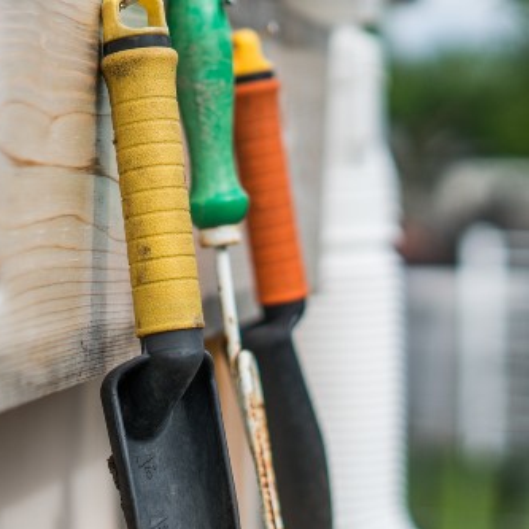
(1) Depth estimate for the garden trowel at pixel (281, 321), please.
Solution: It's 104.0 centimetres away.
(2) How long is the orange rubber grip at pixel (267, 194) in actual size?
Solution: 11.8 centimetres, roughly.
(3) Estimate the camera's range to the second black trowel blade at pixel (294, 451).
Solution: The camera is 101.8 centimetres from the second black trowel blade at pixel (294, 451).
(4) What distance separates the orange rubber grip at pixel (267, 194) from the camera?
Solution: Roughly 103.6 centimetres.
